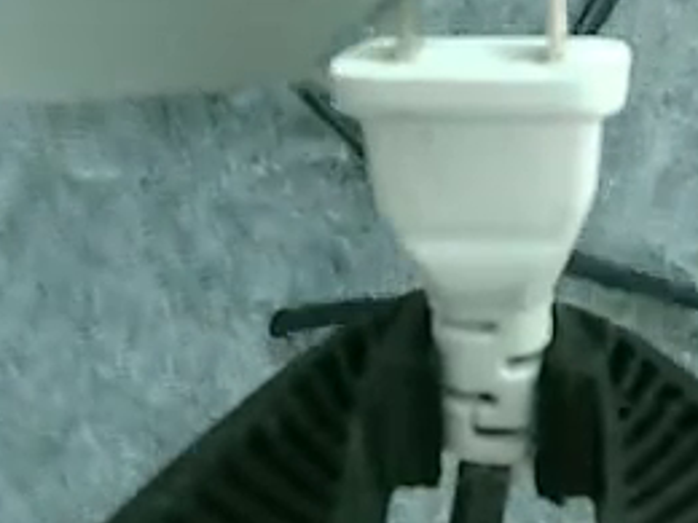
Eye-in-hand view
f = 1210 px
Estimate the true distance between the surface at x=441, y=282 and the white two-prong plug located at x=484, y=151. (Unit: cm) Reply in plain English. The surface at x=441, y=282 and the white two-prong plug located at x=484, y=151 are 1.4 centimeters apart.
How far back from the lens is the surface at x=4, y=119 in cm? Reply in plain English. From where the picture was taken, the surface at x=4, y=119 is about 22.3 centimeters away.
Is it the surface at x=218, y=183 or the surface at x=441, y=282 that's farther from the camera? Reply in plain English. Of the pair the surface at x=218, y=183 and the surface at x=441, y=282, the one farther out is the surface at x=218, y=183.
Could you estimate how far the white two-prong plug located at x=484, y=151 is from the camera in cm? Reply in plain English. The white two-prong plug located at x=484, y=151 has a depth from the camera of 9.5 centimeters.
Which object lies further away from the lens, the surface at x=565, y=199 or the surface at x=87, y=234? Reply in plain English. Of the surface at x=565, y=199 and the surface at x=87, y=234, the one with the larger depth is the surface at x=87, y=234.
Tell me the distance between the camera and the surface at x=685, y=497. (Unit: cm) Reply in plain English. From the look of it, the surface at x=685, y=497 is 9.6 centimeters from the camera.
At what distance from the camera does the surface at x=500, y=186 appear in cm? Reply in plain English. From the look of it, the surface at x=500, y=186 is 9.6 centimeters from the camera.
